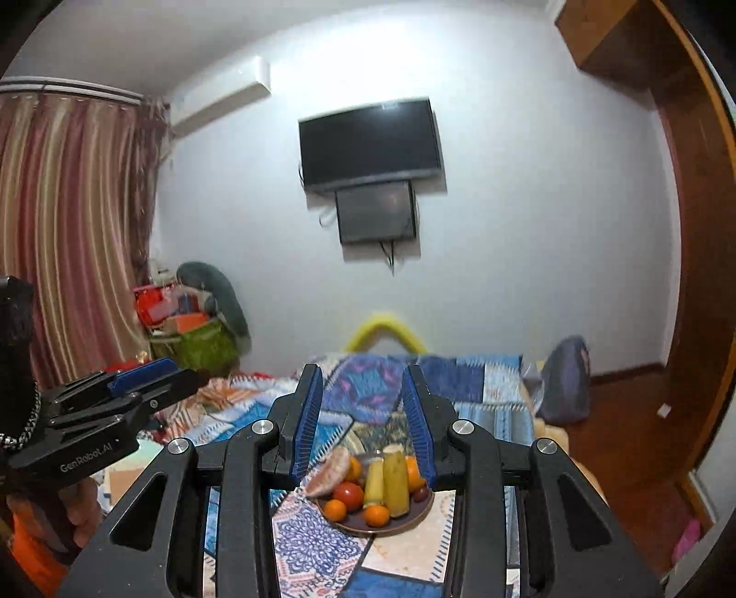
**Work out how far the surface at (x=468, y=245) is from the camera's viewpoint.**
136.5 centimeters

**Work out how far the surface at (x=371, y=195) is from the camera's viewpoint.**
134.9 centimeters

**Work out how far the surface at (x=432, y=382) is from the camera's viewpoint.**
71.3 centimeters

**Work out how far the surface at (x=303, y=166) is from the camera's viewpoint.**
139.5 centimeters

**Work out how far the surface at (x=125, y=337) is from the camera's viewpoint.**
134.3 centimeters

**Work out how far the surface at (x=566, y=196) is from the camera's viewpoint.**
115.3 centimeters

